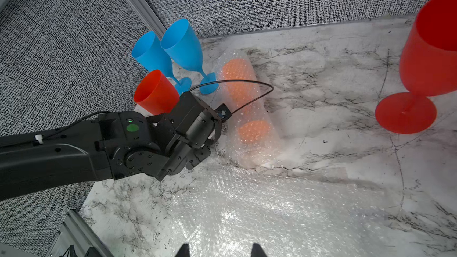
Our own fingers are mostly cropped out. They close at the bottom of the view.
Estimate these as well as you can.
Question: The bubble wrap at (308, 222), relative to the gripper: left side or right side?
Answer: Right.

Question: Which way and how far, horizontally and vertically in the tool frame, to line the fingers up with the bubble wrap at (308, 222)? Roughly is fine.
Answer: 15 centimetres to the right, 15 centimetres down.

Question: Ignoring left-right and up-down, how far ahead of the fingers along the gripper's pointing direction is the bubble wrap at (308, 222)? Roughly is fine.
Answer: 17 centimetres.

